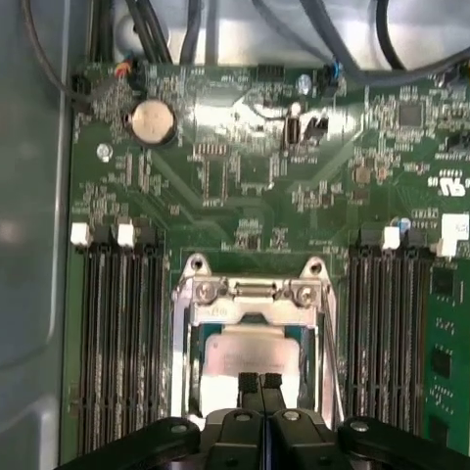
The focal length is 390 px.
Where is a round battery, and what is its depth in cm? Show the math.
Position in the image: (151, 119)
Edge pixels: (152, 99), (152, 145)
Size in pixels = 145 - 99 = 46 px
Real size ~ 2.2 cm
Depth = focal length * real size / size in pixels = 390 * 2.2 / 46 = 18.7 cm
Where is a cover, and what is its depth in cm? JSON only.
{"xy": [252, 356], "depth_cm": 17.4}
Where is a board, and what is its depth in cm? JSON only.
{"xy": [252, 166], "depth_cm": 18.5}
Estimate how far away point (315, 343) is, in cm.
17.9
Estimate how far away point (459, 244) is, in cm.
18.3
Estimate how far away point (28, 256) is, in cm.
15.8
